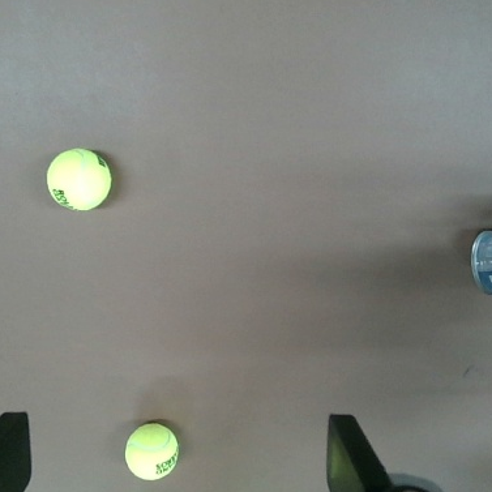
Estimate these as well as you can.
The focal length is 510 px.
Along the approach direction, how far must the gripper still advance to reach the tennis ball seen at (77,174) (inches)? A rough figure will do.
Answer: I'd say 15 inches.
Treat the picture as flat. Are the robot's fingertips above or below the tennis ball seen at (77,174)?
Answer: The robot's fingertips appear below the tennis ball seen at (77,174) in the picture.
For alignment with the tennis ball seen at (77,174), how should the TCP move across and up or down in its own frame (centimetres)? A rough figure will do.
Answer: To line the gripper up with the tennis ball seen at (77,174) in its own frame, it should move 13 centimetres to the left and 11 centimetres up.
